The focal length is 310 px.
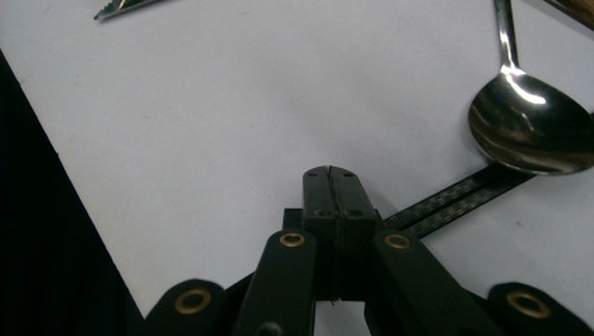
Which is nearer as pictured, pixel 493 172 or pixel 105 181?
pixel 493 172

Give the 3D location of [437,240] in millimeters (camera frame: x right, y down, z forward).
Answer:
(48, 24, 103)

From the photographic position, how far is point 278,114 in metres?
0.126

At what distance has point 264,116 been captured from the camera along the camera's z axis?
4.99 inches

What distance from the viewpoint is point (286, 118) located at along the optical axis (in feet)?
0.410

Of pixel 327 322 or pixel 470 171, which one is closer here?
pixel 327 322

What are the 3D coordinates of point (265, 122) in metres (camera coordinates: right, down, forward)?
(-0.013, -0.019, 0.126)

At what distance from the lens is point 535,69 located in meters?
0.117

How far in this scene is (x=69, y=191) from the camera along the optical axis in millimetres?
154

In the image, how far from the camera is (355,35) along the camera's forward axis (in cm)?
13.3

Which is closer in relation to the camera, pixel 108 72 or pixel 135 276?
pixel 135 276

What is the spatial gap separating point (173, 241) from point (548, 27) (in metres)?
0.171

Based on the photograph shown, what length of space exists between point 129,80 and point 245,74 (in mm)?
57

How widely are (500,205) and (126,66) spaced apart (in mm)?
170

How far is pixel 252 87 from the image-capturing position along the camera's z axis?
0.434 feet

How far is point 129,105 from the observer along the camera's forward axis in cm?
13.9

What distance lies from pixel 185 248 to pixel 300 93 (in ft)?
0.252
